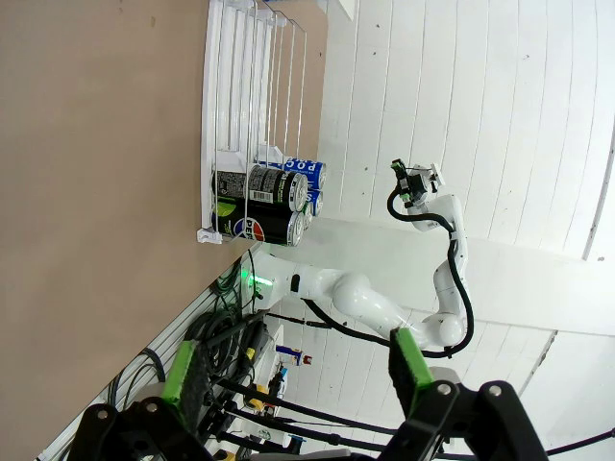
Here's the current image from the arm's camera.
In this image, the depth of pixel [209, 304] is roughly 90.2 cm.
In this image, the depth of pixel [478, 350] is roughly 226.4 cm.
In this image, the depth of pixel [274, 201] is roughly 47.8 cm.
